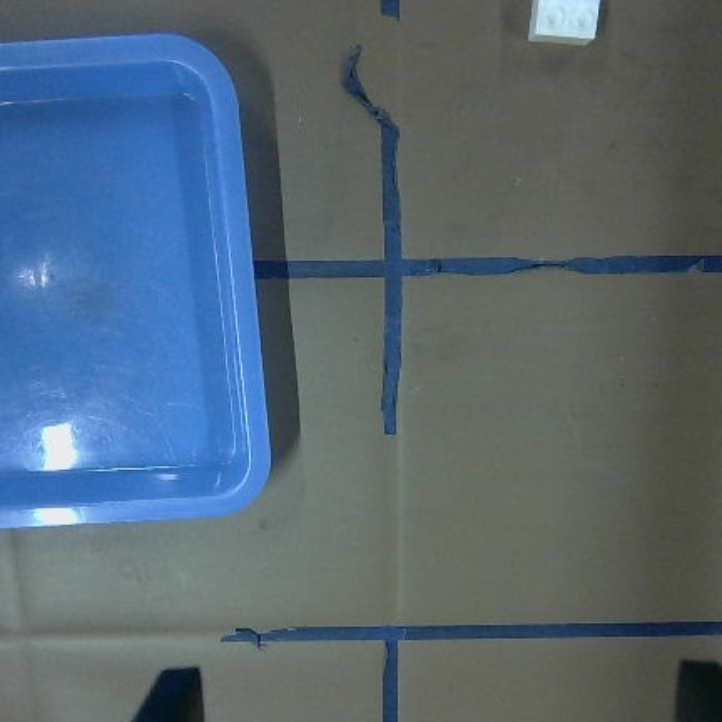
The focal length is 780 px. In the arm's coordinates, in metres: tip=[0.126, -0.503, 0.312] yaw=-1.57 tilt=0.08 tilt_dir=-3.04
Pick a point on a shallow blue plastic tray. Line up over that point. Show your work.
Shallow blue plastic tray: pixel (49, 330)
Where the gripper would land: (393, 395)
Offset right in the image ≈ -0.204 m
Offset up in the image ≈ 0.045 m
Image right, in the arm's axes = (cos(yaw), sin(yaw)) = (cos(-1.57), sin(-1.57)) = (0.001, -1.000)
Image up, in the arm's axes = (-sin(yaw), cos(yaw)) = (1.000, 0.001)
Move = offset right × image right + offset up × image up = -0.204 × (0.001, -1.000) + 0.045 × (1.000, 0.001) = (0.045, 0.204) m
New position = tip + move = (0.126, -0.503) + (0.045, 0.204) = (0.171, -0.299) m
Distance to move = √(0.045² + 0.204²) = 0.209 m
Already lined up (within 0.02 m)? 0.209 ≥ 0.02, so no
